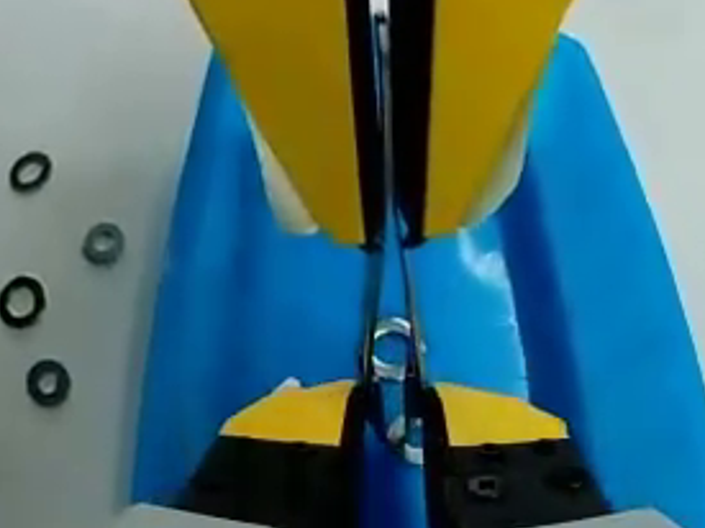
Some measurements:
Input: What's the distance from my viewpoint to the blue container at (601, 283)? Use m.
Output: Looks like 0.147 meters.
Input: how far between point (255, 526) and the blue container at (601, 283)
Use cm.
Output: I get 12.0 centimeters.
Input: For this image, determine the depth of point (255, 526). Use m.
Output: About 0.067 meters.
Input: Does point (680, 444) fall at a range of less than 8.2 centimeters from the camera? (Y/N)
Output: N
